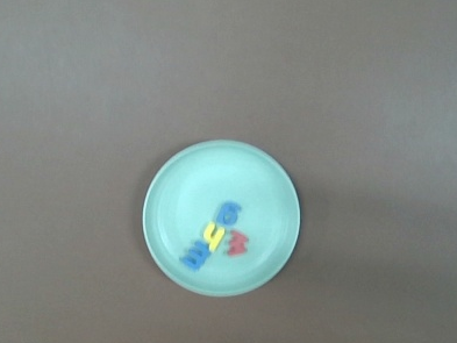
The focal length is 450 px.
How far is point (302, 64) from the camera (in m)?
0.567
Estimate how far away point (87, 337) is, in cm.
62.4
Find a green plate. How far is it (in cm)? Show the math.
Pixel: (221, 212)
Endpoints: (143, 218), (299, 218)
Size in pixels = 299 - 143 = 156 px
Actual size ≈ 19.9 cm
Distance = focal length * actual size / size in pixels = 450 * 19.9 / 156 = 57.4 cm
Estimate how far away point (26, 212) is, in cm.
59.4
